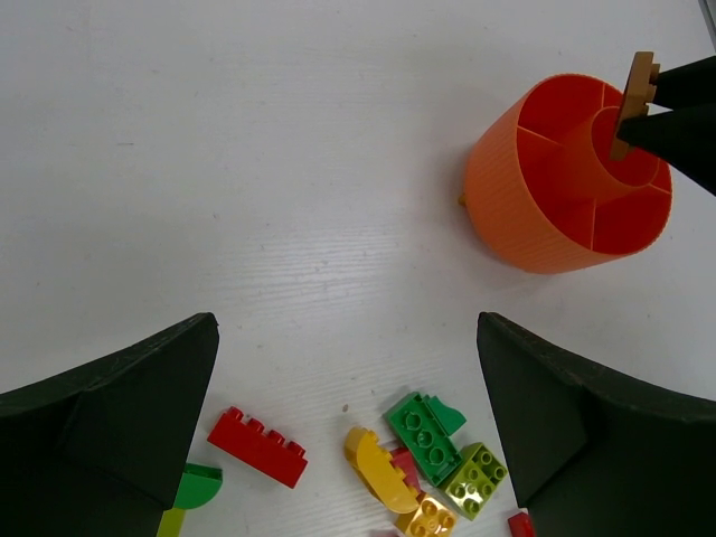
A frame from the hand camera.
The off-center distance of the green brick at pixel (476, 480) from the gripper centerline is 9.1 cm to the right.
